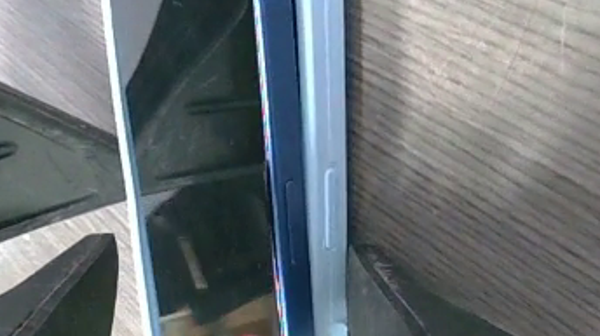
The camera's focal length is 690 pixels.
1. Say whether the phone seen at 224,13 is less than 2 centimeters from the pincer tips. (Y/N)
N.
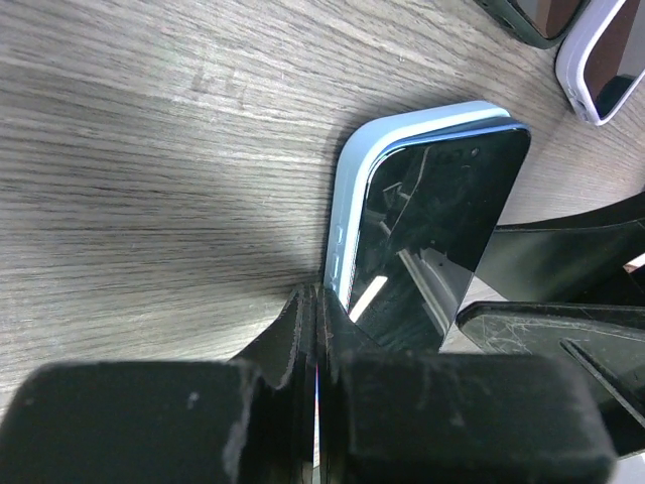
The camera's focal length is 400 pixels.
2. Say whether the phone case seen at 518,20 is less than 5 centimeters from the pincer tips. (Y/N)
N.
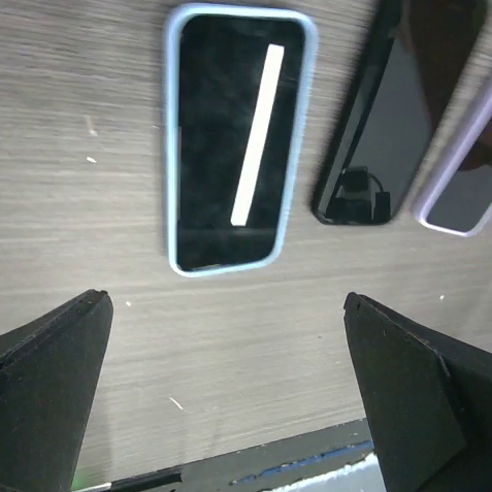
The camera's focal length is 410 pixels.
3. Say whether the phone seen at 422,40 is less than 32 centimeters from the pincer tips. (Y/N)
Y.
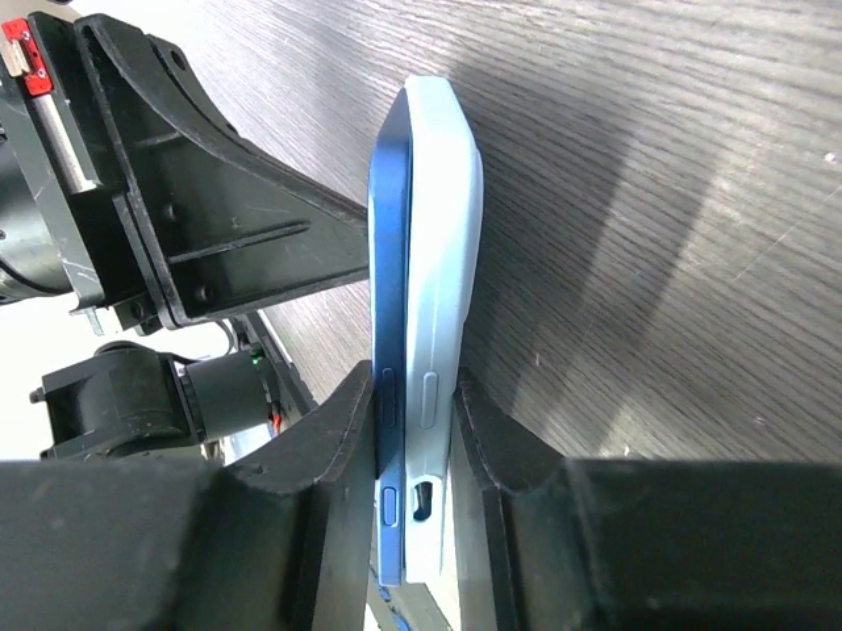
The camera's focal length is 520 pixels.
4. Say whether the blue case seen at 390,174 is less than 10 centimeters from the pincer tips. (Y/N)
Y.
